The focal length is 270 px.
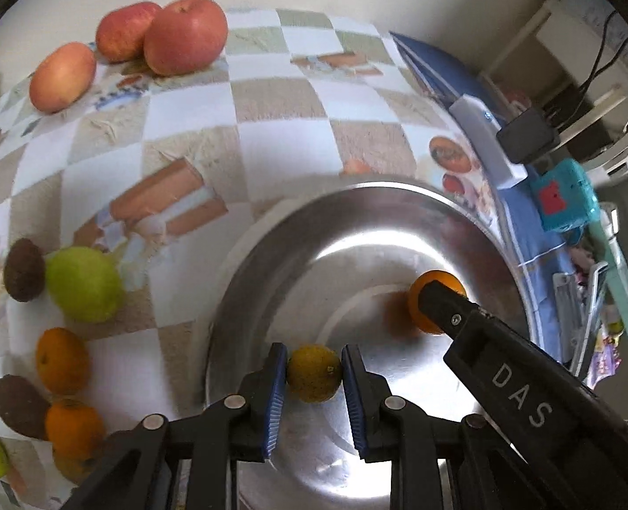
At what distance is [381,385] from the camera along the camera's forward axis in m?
0.086

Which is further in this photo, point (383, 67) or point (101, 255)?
point (383, 67)

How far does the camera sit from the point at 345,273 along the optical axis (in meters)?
0.163

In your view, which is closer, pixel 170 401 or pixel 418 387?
pixel 170 401

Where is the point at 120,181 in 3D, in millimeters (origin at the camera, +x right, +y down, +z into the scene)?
(-124, -51, 137)

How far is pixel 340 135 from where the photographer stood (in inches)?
7.33

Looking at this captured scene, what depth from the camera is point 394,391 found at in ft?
0.488

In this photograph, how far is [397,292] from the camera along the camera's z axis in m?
0.170

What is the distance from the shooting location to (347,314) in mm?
156

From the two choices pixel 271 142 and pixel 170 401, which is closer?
pixel 170 401

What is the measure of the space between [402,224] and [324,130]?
0.087m

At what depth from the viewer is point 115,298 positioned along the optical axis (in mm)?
108

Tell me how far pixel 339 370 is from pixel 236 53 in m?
0.289

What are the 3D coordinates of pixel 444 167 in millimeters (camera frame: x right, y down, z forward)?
(113, -78, 208)

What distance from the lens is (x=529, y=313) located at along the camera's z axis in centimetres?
15.9

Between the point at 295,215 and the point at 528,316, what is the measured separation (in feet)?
0.620

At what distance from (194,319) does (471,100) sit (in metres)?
0.351
